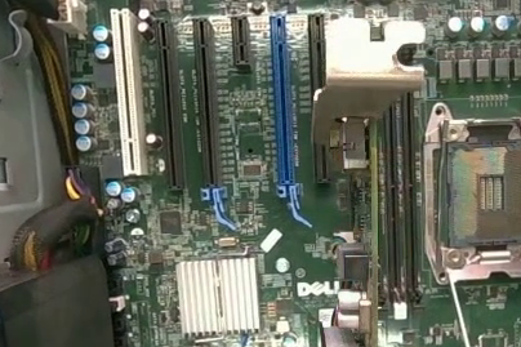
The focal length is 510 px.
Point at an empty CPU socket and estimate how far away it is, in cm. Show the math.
Pixel: (488, 186)
Opposite edges: (489, 119), (493, 272)
Span in the image = sqrt((493 - 489)**2 + (272 - 119)**2) = 153 px
True span ~ 8.6 cm
Distance = focal length * true span / span in the image = 510 * 8.6 / 153 = 28.7 cm
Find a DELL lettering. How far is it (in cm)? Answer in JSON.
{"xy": [317, 287], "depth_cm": 29.4}
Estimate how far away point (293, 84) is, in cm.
28.0
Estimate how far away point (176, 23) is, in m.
0.275
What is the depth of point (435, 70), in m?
0.283
